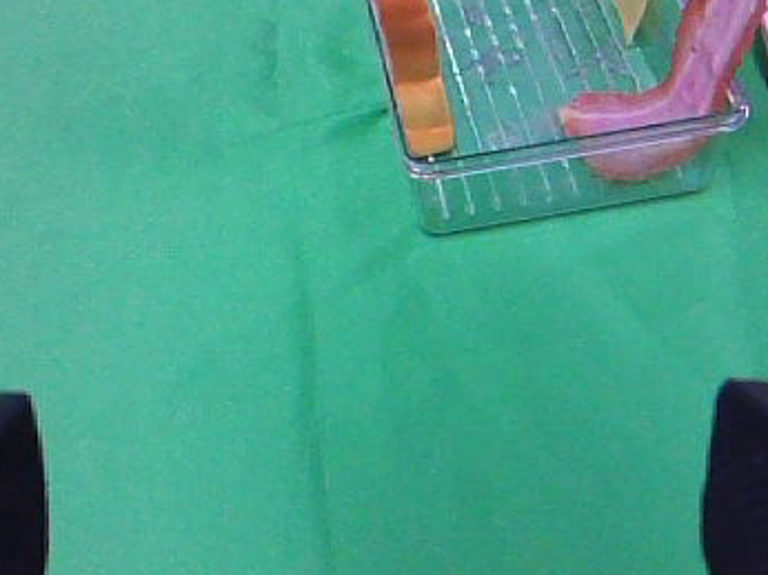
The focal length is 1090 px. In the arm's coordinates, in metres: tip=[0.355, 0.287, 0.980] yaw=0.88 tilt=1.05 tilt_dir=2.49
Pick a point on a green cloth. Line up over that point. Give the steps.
Green cloth: pixel (32, 123)
Spot straight below the gripper: below the picture
Offset right in the picture ≈ -0.168 m
Offset up in the picture ≈ 0.287 m
Picture right, in the arm's axes = (cos(yaw), sin(yaw)) = (cos(0.88), sin(0.88)) = (0.637, 0.771)
Picture up, in the arm's axes = (-sin(yaw), cos(yaw)) = (-0.771, 0.637)
Move = offset right * picture right + offset up * picture up = -0.168 * (0.637, 0.771) + 0.287 * (-0.771, 0.637) = (-0.328, 0.053) m
Goal = tip + move = (0.355, 0.287) + (-0.328, 0.053) = (0.027, 0.340) m
Length of the move = sqrt((-0.328)^2 + 0.053^2) = 0.332 m
Lined up before moving (within 0.02 m)? 0.332 >= 0.02, so no
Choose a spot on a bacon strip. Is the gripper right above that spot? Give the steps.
Bacon strip: pixel (722, 14)
Spot straight below the gripper: below the picture
Offset right in the picture ≈ 0.128 m
Offset up in the picture ≈ 0.266 m
Picture right, in the arm's axes = (cos(yaw), sin(yaw)) = (cos(0.88), sin(0.88)) = (0.637, 0.771)
Picture up, in the arm's axes = (-sin(yaw), cos(yaw)) = (-0.771, 0.637)
Move = offset right * picture right + offset up * picture up = 0.128 * (0.637, 0.771) + 0.266 * (-0.771, 0.637) = (-0.124, 0.268) m
Goal = tip + move = (0.355, 0.287) + (-0.124, 0.268) = (0.231, 0.555) m
Length of the move = sqrt((-0.124)^2 + 0.268^2) = 0.295 m
Lined up (within 0.02 m)? 0.295 >= 0.02, so no
